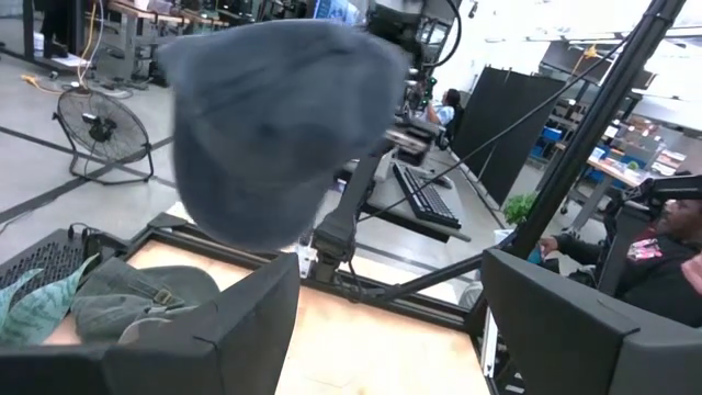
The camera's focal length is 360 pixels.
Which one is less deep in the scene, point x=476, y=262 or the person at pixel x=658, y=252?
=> point x=476, y=262
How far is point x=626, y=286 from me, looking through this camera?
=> 129.4 centimetres
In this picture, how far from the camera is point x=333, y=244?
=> 72.7 centimetres
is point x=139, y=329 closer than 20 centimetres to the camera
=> no
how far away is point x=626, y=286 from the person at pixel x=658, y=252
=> 16.1 centimetres
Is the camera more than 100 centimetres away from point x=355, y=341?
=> no
